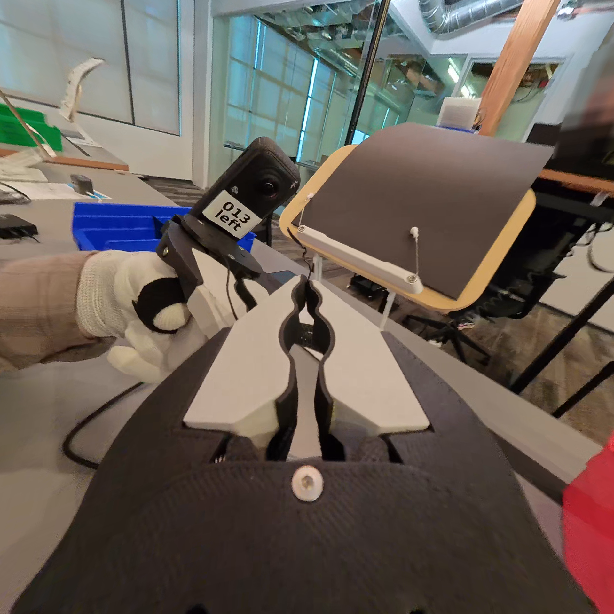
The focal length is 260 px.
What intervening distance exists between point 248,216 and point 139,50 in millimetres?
5627

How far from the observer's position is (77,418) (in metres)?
0.264

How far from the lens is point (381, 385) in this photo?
74 millimetres

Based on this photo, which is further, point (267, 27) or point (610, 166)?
point (267, 27)

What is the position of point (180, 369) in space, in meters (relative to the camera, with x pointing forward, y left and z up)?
(0.078, 0.038, -0.019)

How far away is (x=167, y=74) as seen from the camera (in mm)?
4080

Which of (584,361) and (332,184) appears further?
(584,361)

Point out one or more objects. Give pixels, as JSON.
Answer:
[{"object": "thin black thread", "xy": [310, 270]}]

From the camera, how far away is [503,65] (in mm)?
1897

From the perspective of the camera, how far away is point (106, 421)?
0.880ft

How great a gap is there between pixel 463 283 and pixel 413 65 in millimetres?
5399

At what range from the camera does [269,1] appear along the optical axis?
311.6cm

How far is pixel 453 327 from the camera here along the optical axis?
182.4 centimetres

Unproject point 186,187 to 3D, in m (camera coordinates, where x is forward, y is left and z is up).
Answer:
(4.646, 2.171, 2.154)

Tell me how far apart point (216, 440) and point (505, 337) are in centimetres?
306.7

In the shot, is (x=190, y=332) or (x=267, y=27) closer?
(x=190, y=332)

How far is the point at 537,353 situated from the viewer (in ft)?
7.580

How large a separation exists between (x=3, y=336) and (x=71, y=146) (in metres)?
2.088
